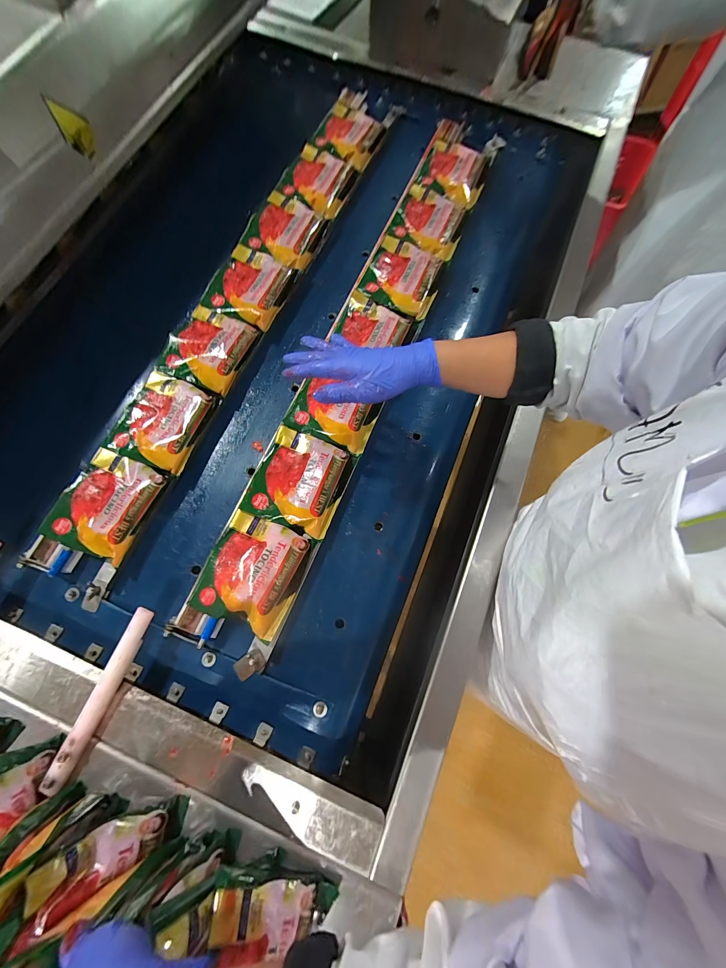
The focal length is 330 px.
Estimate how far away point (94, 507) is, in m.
0.461
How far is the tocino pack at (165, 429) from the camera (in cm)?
51.1
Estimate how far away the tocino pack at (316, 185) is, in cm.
68.2
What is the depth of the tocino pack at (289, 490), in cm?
48.1
